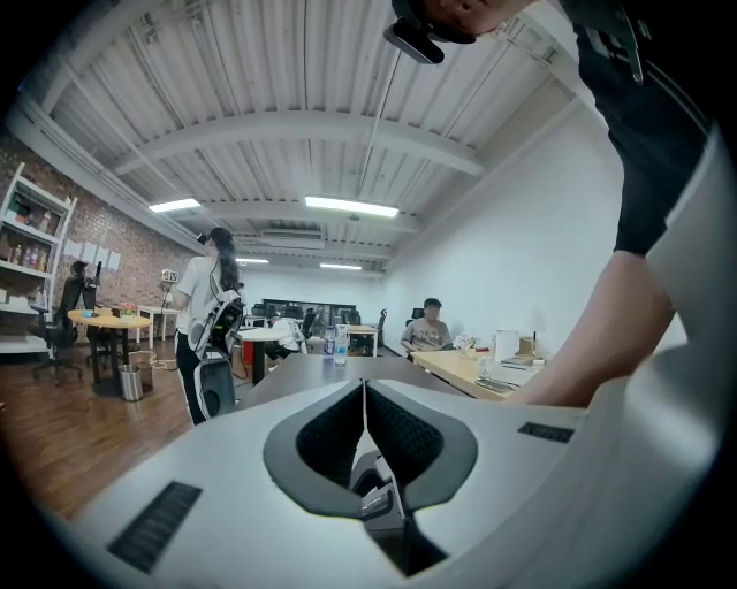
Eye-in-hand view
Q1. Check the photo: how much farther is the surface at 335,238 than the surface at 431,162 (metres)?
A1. The depth of the surface at 335,238 exceeds that of the surface at 431,162 by 2.67 meters.

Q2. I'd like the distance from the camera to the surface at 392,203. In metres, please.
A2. The distance from the camera to the surface at 392,203 is 2.97 meters.

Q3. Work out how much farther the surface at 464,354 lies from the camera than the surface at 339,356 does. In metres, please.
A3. Relative to the surface at 339,356, the surface at 464,354 is further back by 0.19 meters.

